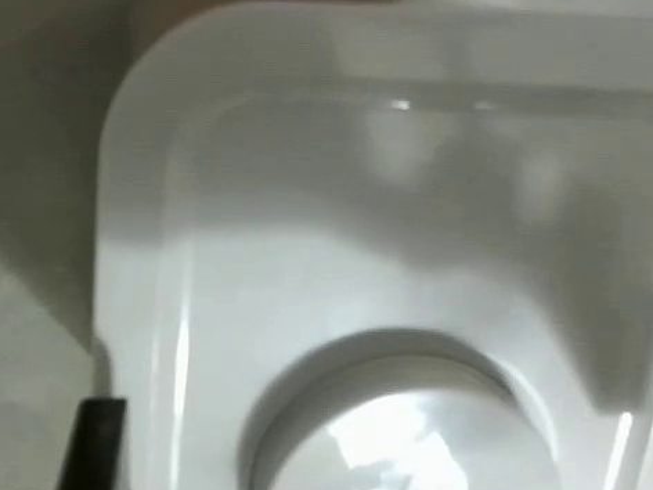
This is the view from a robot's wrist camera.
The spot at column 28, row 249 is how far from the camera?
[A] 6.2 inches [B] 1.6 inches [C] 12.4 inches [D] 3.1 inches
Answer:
[C]
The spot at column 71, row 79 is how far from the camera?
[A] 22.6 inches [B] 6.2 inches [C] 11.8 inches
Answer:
[C]
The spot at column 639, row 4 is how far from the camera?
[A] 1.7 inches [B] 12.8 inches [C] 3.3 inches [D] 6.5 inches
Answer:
[B]
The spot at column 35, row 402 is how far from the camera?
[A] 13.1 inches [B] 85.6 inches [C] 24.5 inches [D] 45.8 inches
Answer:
[A]
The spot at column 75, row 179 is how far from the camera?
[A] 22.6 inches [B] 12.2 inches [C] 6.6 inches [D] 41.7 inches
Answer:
[B]
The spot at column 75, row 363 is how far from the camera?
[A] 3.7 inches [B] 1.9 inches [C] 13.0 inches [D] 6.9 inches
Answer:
[C]
